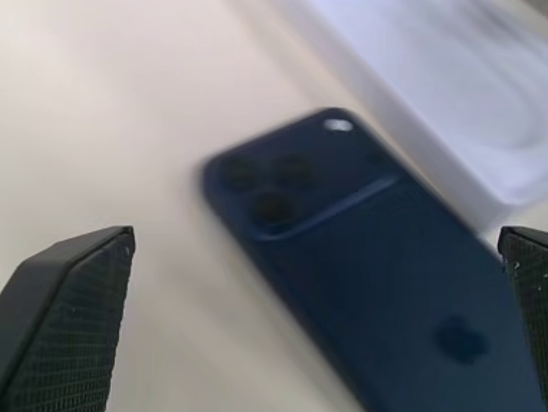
### Camera distance of the surface at (455, 226) (cm)?
20.6 cm

### Find which of the surface at (316, 197) and the surface at (464, 27) lies farther from the camera.
the surface at (464, 27)

### So how far away from us is the surface at (379, 180) in this picture (cm)?
21.2 cm

### Do you think the surface at (101, 263) or the surface at (309, 152) is closer to the camera?
the surface at (101, 263)

### How far off is the surface at (39, 279) from whoever took this picture (cm)?
7.2 cm

